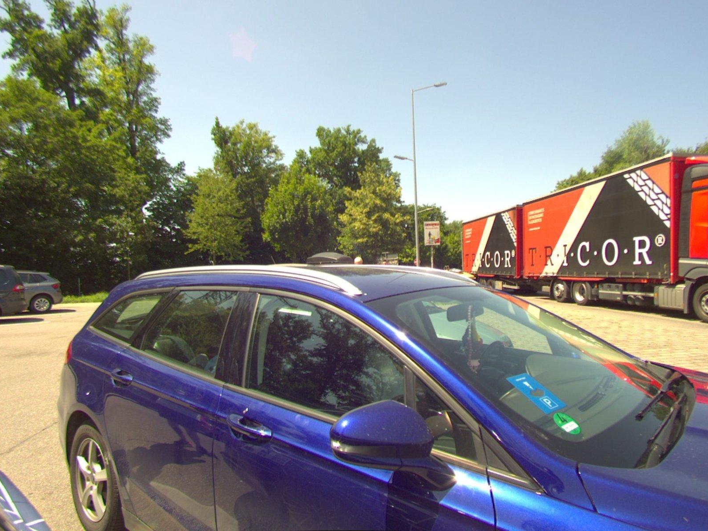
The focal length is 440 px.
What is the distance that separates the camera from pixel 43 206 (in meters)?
26.3

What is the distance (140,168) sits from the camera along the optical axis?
35346mm

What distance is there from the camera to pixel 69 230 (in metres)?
24.5

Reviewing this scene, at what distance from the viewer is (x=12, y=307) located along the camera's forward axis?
12968mm

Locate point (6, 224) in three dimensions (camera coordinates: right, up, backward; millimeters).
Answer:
(-19354, 2206, -24337)

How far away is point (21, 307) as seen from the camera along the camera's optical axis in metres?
13.2

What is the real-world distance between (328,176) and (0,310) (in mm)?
59142

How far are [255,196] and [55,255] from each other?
2378cm

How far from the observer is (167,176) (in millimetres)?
43293

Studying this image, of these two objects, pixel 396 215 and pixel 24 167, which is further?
pixel 24 167

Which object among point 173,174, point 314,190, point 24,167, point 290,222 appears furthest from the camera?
point 173,174

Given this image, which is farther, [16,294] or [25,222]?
[25,222]

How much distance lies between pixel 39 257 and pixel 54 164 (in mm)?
5464

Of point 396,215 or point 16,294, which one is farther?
point 396,215

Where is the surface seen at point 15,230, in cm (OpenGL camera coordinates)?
(-2077, 208, -2680)

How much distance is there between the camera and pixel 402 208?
24450 millimetres

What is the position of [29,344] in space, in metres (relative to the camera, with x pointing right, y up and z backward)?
(-6.83, -1.60, -9.19)

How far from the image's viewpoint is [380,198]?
82.6 feet

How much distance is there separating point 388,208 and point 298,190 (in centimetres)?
1315

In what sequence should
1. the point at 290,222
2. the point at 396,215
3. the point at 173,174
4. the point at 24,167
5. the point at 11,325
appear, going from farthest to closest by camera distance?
the point at 173,174 > the point at 290,222 > the point at 24,167 > the point at 396,215 > the point at 11,325

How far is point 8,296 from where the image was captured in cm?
1296

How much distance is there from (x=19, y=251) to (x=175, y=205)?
559 inches

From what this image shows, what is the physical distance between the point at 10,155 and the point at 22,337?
2208cm
